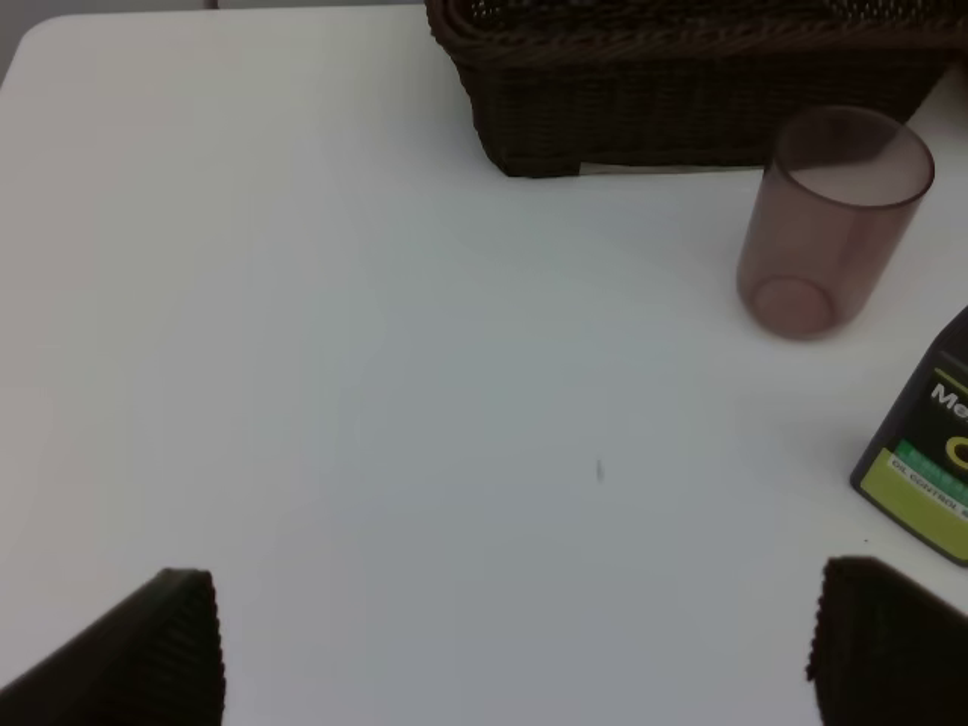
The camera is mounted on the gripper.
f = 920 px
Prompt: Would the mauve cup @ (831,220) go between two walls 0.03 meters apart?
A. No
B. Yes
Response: A

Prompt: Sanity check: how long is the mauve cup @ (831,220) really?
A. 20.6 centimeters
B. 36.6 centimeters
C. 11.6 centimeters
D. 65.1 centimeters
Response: C

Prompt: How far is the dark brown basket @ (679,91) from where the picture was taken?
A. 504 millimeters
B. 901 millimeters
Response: A

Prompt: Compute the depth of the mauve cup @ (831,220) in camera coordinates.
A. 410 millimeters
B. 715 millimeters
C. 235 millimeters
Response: A

